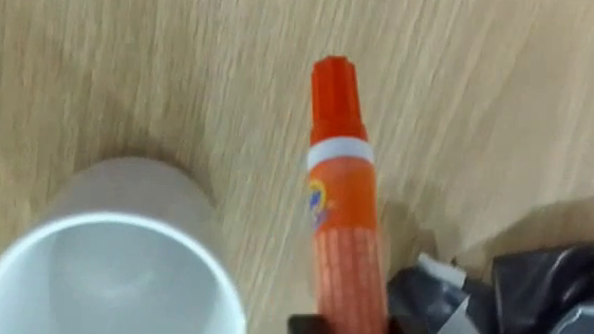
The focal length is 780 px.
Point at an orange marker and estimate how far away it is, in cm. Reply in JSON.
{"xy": [341, 178], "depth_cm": 17.9}
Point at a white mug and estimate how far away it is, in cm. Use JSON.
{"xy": [111, 315], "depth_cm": 35.0}
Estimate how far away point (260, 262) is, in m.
0.364
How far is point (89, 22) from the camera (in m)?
0.313
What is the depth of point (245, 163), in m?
0.341
